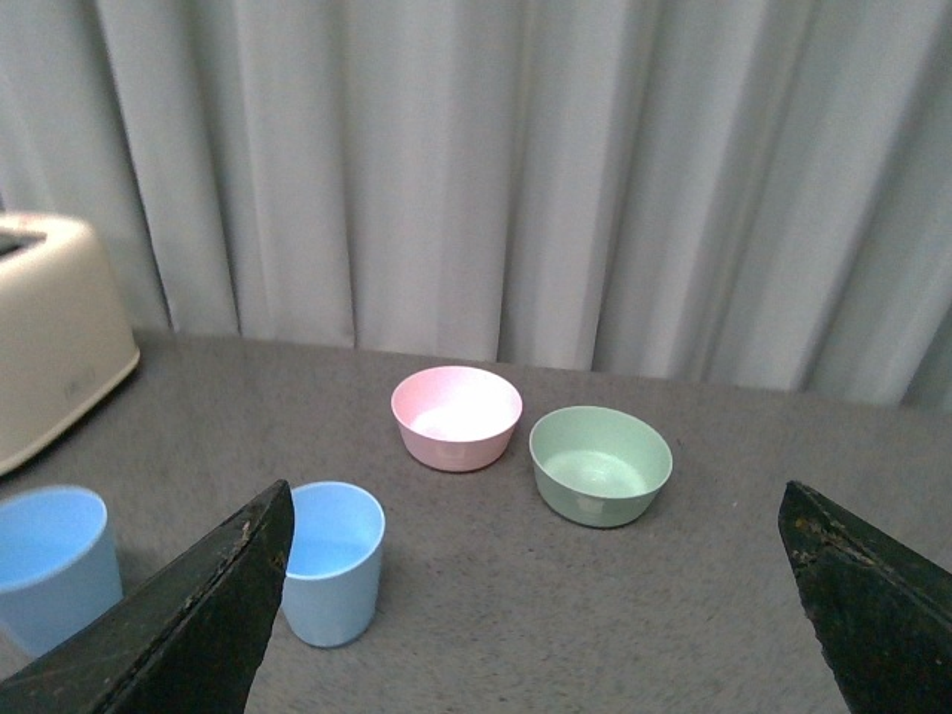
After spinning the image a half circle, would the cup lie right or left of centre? right
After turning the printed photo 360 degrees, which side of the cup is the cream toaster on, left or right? left
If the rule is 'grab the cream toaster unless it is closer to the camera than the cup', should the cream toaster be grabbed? yes
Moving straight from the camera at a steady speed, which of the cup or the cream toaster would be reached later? the cream toaster
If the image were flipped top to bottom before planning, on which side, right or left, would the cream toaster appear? left
